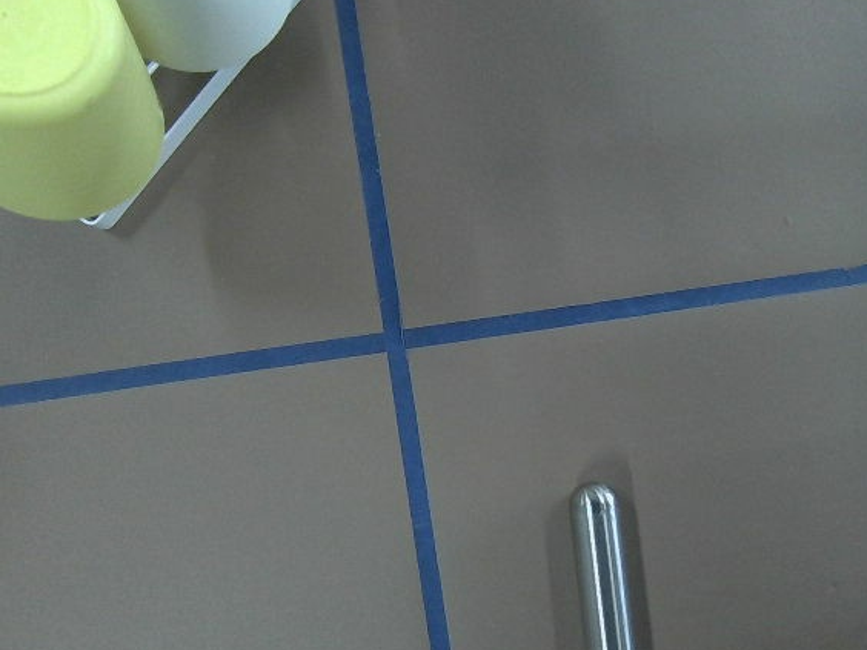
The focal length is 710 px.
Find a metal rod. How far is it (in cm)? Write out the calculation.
Position in the image: (600, 552)
Endpoints: (583, 612), (628, 606)
Size in pixels = sqrt((628 - 583)**2 + (612 - 606)**2) = 45 px
True size ~ 2.2 cm
Depth = focal length * true size / size in pixels = 710 * 2.2 / 45 = 34.7 cm
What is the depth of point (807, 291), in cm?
36.6
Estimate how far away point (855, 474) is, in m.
0.37
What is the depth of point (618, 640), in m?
0.35
